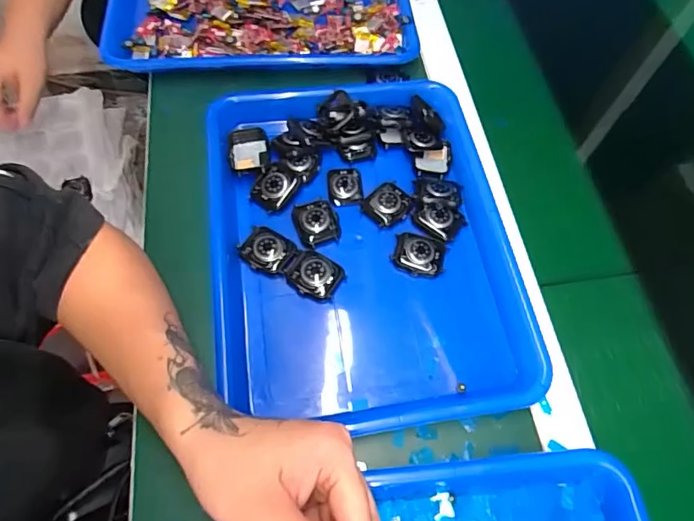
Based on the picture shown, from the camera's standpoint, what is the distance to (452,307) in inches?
16.00

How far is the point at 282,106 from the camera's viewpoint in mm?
485

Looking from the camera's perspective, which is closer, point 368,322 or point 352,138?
point 368,322

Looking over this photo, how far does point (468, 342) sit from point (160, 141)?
15.30 inches

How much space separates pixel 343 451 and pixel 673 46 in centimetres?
82.7

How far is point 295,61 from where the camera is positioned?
19.76 inches

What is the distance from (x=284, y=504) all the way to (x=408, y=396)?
15.6cm

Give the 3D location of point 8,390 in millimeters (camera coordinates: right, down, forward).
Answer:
(-244, 94, 355)

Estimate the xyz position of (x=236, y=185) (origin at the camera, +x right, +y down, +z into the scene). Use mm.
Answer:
(-101, -68, 443)

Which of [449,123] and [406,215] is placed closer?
[406,215]

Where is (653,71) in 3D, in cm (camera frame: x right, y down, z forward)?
(50.2, -30.9, 77.5)

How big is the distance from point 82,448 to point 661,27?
3.043 ft

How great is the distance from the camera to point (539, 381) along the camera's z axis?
0.36m

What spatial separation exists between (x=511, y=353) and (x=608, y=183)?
55.2 centimetres

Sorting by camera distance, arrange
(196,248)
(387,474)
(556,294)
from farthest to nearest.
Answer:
(196,248), (556,294), (387,474)

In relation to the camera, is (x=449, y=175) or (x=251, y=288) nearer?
(x=251, y=288)

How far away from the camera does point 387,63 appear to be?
51.3 centimetres

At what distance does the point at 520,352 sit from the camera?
376 mm

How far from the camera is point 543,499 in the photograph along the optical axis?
1.119ft

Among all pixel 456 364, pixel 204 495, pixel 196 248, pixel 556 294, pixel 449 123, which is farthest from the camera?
pixel 196 248

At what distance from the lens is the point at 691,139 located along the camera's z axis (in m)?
0.68

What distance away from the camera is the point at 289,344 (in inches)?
15.47

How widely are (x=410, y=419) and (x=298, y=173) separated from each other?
0.24 meters
